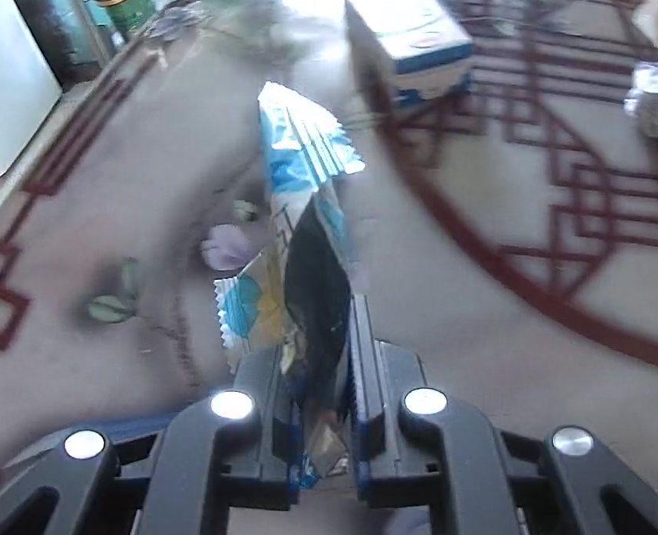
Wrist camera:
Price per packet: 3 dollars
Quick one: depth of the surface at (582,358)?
Approximately 18.3 cm.
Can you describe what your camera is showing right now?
My dark gripper is holding a crinkled blue and white wrapper above a surface decorated with flowers and dark red geometric lines.
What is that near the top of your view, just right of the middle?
It is a white and blue box.
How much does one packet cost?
3 dollars
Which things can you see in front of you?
I can see my gripper's jaws, a shiny wrapper, a box, a silvery item at the right edge, and a patterned surface.
